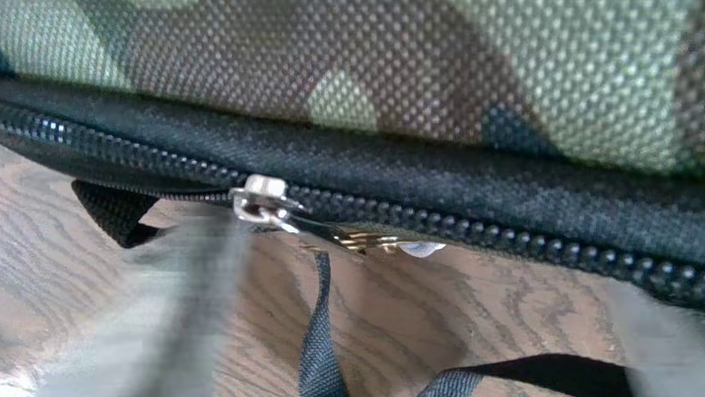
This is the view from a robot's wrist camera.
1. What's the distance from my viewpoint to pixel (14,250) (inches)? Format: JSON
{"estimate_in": 16.5}
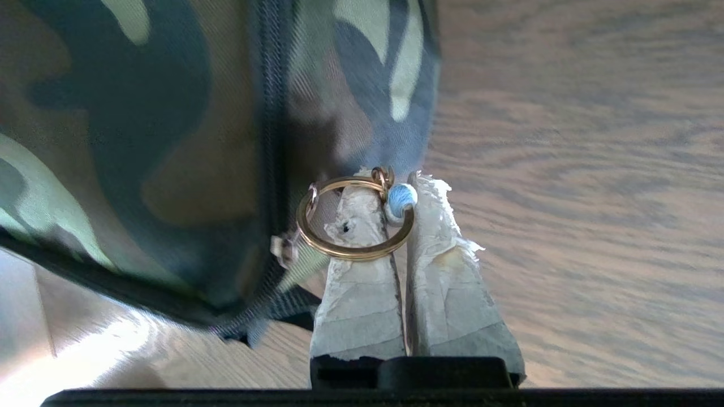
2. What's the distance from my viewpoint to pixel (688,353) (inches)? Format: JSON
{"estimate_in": 8.1}
